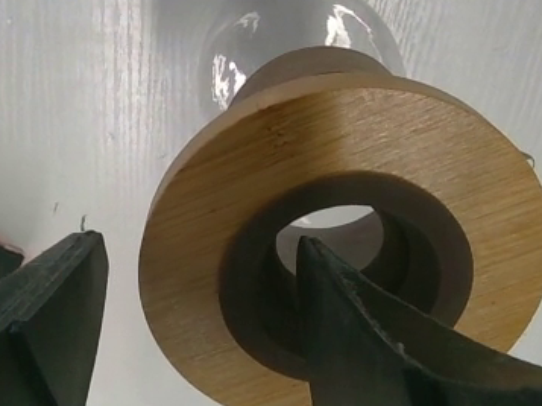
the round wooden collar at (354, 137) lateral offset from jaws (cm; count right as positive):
3
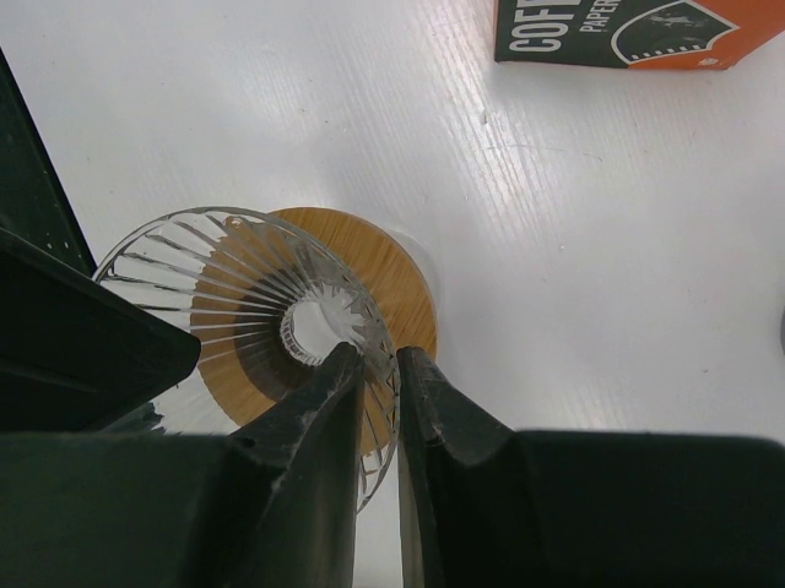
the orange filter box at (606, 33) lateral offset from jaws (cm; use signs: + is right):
11
